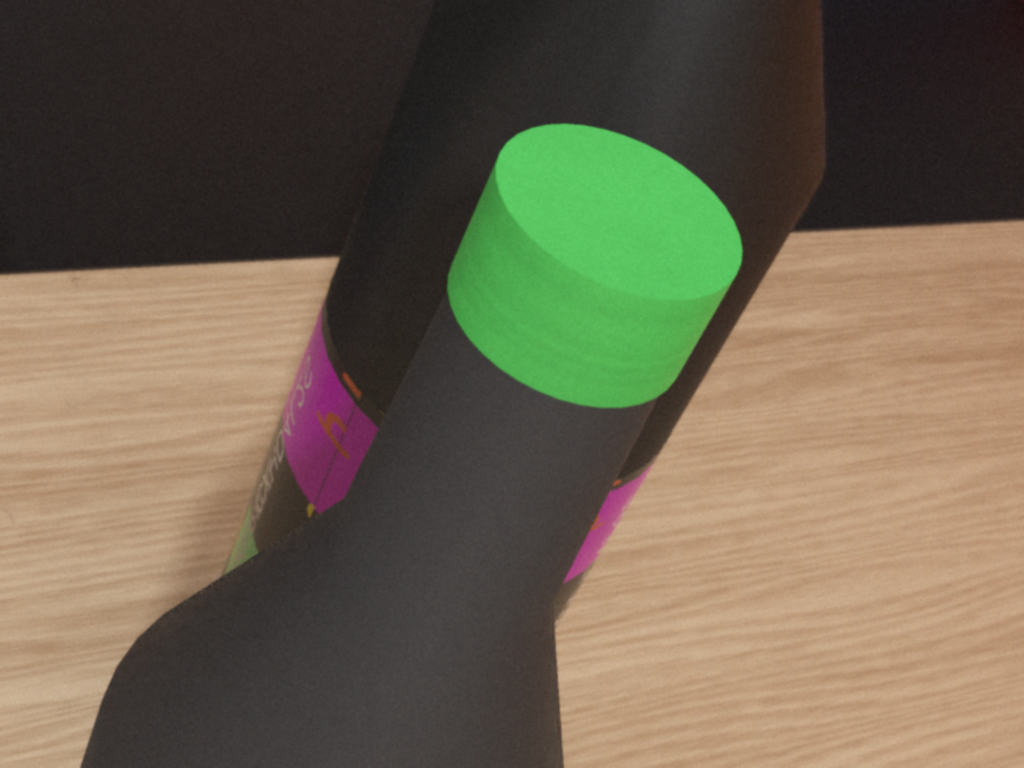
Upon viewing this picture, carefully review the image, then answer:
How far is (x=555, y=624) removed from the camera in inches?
17.08

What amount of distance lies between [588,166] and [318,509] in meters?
0.216

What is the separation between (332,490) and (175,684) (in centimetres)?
15.0

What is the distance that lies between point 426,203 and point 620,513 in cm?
10.1

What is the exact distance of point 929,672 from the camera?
0.603 metres

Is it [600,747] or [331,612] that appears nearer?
[331,612]

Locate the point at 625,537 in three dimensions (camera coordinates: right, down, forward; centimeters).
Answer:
(4.0, 5.4, 59.8)

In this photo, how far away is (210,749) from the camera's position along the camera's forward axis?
0.234 meters

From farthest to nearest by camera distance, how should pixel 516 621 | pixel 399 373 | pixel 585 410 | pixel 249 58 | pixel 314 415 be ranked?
pixel 249 58 → pixel 314 415 → pixel 399 373 → pixel 516 621 → pixel 585 410

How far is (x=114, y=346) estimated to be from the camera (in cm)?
57.7

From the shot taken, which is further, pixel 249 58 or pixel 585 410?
pixel 249 58

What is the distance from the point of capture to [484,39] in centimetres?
32.6

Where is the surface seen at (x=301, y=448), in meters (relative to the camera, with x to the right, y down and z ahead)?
(-0.049, 0.015, 0.399)

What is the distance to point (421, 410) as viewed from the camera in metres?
0.204

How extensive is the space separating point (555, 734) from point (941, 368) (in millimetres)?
529

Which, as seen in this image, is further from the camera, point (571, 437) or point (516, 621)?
point (516, 621)

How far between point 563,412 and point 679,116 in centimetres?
13.5

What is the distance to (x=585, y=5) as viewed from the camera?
0.315 m

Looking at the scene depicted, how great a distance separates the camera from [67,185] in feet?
3.266

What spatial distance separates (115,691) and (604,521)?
163mm

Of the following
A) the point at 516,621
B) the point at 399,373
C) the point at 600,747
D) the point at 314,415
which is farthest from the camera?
the point at 600,747

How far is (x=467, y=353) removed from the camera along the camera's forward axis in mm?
195

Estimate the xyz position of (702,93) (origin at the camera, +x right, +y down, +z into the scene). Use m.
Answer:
(0.035, -0.054, 0.316)
